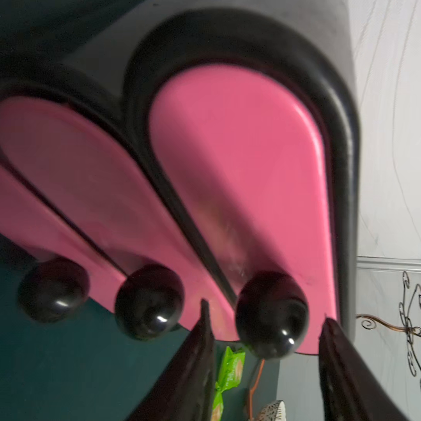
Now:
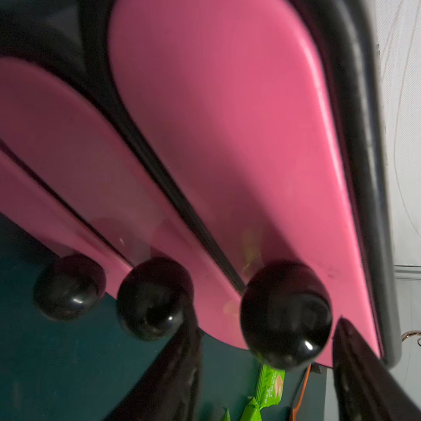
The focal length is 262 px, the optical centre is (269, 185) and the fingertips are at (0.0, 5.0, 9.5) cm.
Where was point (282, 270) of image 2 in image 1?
[271, 281]
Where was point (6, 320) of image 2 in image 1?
out of view
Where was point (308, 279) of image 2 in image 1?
[291, 287]
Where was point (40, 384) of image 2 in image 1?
[16, 383]
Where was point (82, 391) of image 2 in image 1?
[58, 388]
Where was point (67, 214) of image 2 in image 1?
[61, 224]
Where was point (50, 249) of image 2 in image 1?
[29, 253]
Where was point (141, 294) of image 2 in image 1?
[139, 300]
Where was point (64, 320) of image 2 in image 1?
[48, 323]
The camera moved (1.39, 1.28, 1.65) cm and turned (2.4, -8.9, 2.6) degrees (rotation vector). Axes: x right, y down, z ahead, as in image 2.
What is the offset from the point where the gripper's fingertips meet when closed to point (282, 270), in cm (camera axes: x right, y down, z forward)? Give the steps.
Match in image 1: (271, 281)
Lens distortion: small
Corrected for the turn = (271, 281) rotated by (-2.4, 8.9, -2.6) degrees = (317, 294)
Shift in x = 317 - 282 = 35 px
Pixels from centre = 317 - 269 = 48 px
Depth = (focal length · move right - pixels from centre · move ahead) / shift = (262 · 1.39 - 48 · 1.65) / 35 = (364.18 - 79.2) / 35 = 284.98 / 35 = 8.1 cm
Right of the camera = (x - centre x) · depth / focal length = (282 - 269) · 8.1 / 262 = 0.4 cm
Down from the camera = (y - centre y) · depth / focal length = (270 - 185) · 8.1 / 262 = 2.6 cm
Offset = (right, down, depth) - fingertips = (0.4, 2.6, 8.1) - (0.0, 5.0, 9.5) = (0.4, -2.4, -1.4) cm
Between the fingers? no
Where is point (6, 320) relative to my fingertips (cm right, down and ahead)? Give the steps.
Match in image 1: out of view, so can't triangulate
Depth ≈ 13.4 cm
Right of the camera ≈ -13.5 cm
Down from the camera ≈ 6.5 cm
Offset = (right, down, depth) - fingertips = (-13.5, 6.5, 13.4) - (0.0, 5.0, 9.5) = (-13.5, 1.5, 3.9) cm
Between the fingers? no
